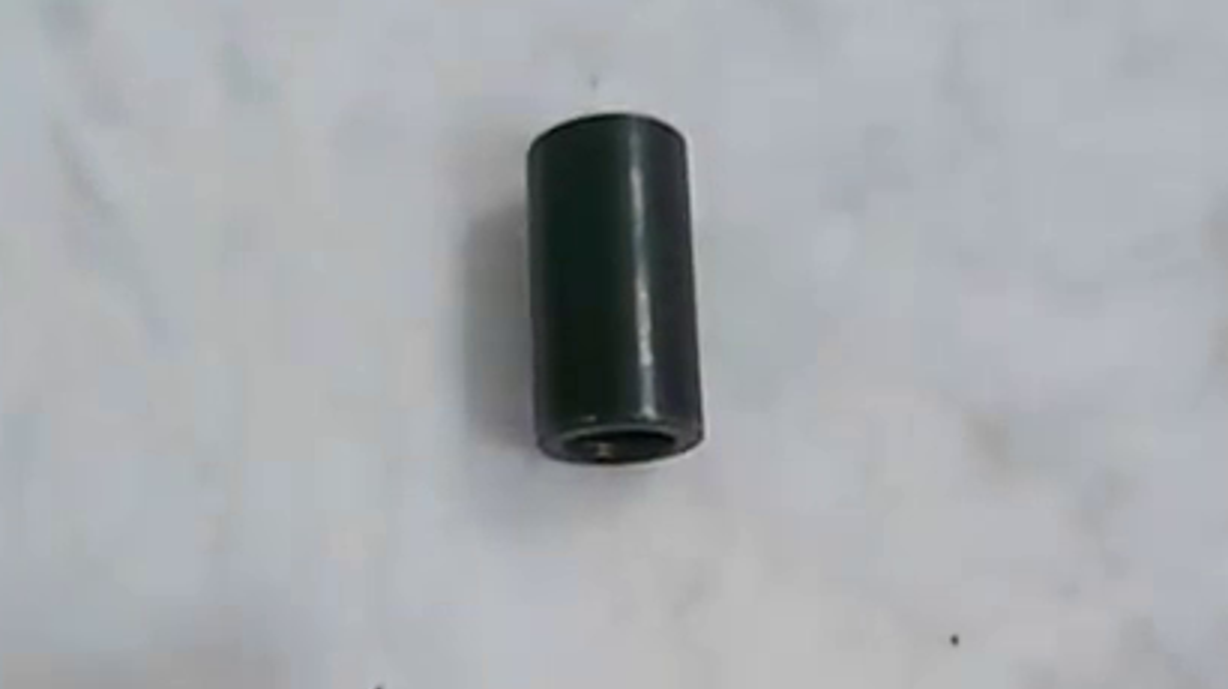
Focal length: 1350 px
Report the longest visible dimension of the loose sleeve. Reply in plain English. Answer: The estimated length of the loose sleeve is 3.8 centimeters.
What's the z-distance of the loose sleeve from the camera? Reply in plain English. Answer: The distance between the lens and the loose sleeve is 14.4 centimeters.
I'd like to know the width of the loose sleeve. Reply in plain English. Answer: The loose sleeve has a width of 1.8 centimeters.
